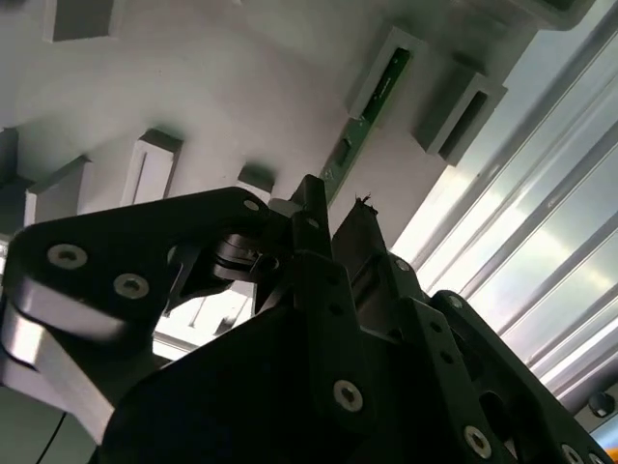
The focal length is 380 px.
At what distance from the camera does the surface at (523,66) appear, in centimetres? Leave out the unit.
16.8
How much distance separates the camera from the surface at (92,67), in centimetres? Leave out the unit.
16.3
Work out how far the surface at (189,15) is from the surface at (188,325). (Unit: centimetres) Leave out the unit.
18.2
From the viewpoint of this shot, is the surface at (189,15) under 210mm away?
yes
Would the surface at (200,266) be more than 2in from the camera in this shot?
yes
